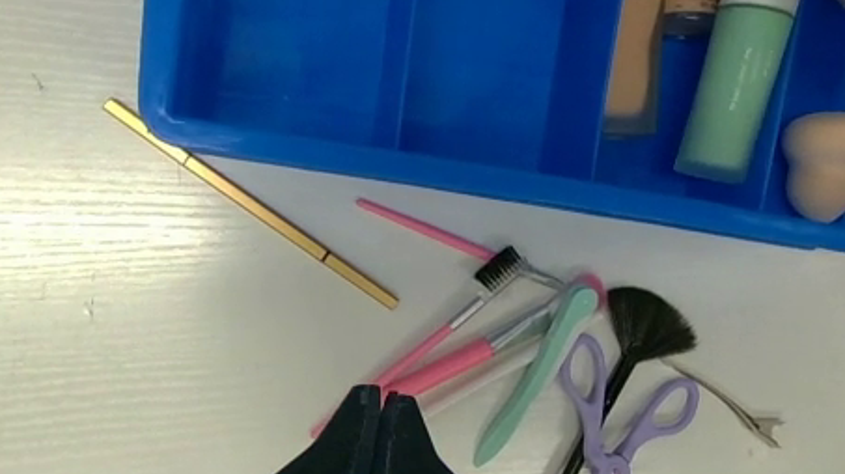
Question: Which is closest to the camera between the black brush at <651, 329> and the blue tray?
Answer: blue tray

